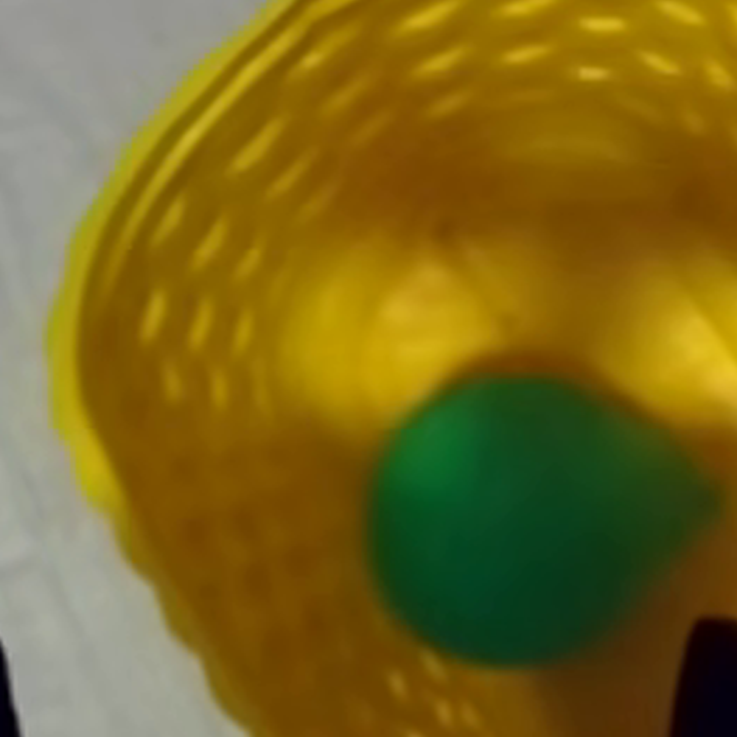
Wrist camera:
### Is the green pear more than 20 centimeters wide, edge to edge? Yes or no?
no

